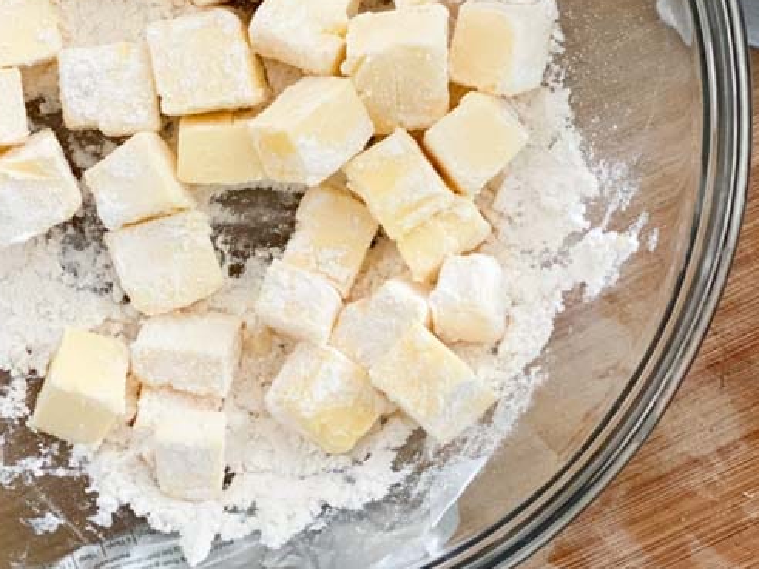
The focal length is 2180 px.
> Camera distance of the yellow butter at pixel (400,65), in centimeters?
47.5
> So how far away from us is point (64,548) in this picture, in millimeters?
499
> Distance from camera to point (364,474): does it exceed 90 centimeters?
No.
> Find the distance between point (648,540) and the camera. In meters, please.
0.502
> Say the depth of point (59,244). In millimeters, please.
501
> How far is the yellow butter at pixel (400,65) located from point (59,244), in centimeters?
9.2
